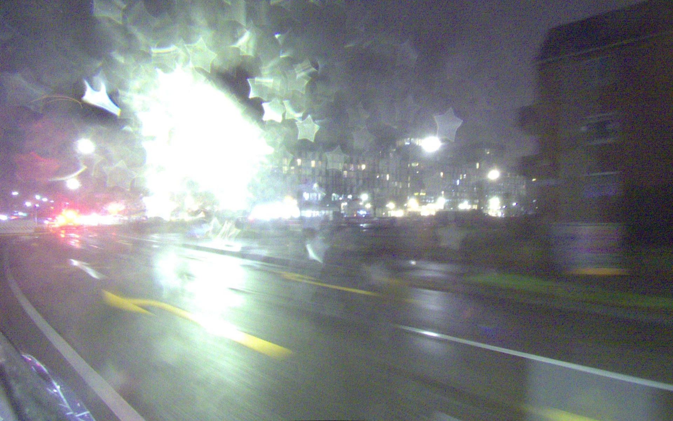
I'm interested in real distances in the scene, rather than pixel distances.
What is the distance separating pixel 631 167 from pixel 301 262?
16242 mm

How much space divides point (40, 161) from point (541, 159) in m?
39.6

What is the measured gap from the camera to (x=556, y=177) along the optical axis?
18.1m

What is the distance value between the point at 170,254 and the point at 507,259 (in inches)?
478

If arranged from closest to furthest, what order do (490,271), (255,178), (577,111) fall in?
1. (577,111)
2. (490,271)
3. (255,178)

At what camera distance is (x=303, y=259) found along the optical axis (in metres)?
10.9

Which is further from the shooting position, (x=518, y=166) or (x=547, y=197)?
(x=518, y=166)

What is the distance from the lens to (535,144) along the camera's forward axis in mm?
18751

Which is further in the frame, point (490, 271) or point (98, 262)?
point (98, 262)

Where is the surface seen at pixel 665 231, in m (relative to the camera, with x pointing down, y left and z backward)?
(0.71, -11.23, -11.75)

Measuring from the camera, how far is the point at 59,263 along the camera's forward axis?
11.2m

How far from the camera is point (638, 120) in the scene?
52.7ft

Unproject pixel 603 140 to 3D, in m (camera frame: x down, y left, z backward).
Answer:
(-3.92, -15.86, -20.42)

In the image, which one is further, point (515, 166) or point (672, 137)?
point (515, 166)

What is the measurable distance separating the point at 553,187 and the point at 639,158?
355cm

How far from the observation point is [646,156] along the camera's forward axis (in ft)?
51.9

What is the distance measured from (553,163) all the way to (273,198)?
5937 cm

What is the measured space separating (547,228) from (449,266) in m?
10.9

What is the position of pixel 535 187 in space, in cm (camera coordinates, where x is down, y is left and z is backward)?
(-112, -1092, -1868)

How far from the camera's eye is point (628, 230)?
13183 mm

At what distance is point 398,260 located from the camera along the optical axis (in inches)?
478

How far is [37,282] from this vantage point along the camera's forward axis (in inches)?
311

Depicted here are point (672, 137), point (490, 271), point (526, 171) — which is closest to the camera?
point (490, 271)
